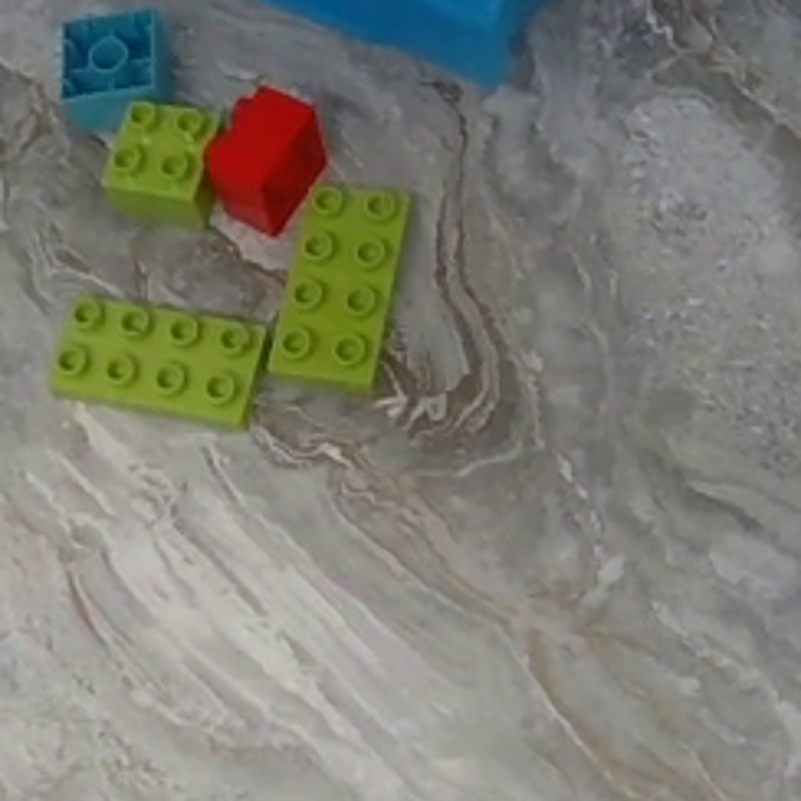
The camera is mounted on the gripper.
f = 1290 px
Prompt: Putting the lime green lego @ <352, 224> and the lime green brick @ <155, 175> in a lunchbox without changing their sideways order in the image, on which side does the lime green lego @ <352, 224> end up: left or right?
Response: Right.

Prompt: If the camera panned right, would the lime green brick @ <155, 175>'s distance from the centre of the view grow?
Response: Yes.

